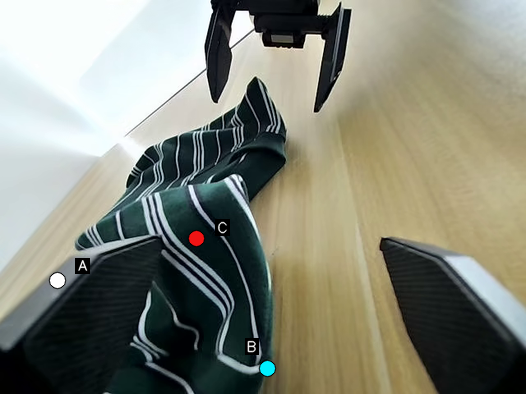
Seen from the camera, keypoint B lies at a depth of 10.3 centimetres.
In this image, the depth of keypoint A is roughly 5.7 centimetres.
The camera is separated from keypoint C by 10.4 centimetres.
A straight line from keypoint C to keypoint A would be 5.1 centimetres long.
